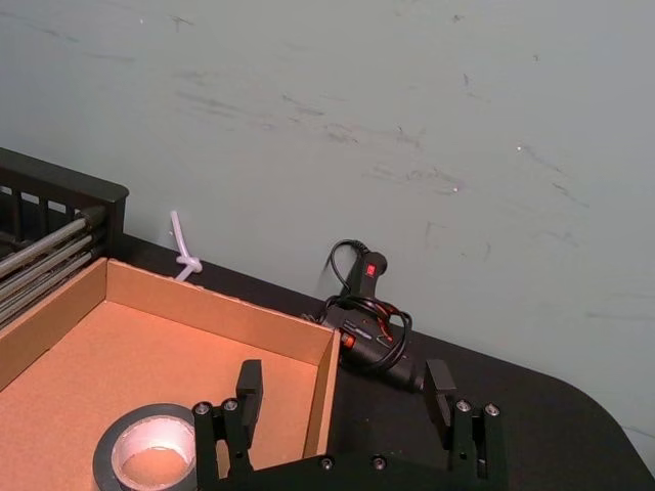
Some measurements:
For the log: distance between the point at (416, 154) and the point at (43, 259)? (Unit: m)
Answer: 0.295
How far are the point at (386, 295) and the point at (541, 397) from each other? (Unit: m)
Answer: 0.177
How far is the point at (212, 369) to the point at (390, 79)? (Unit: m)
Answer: 0.273
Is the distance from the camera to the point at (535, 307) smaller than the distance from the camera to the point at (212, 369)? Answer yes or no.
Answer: no
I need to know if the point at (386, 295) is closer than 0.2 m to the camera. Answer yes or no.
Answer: no
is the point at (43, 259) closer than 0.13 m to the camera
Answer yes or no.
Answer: no
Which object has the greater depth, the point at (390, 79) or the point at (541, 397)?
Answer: point at (541, 397)
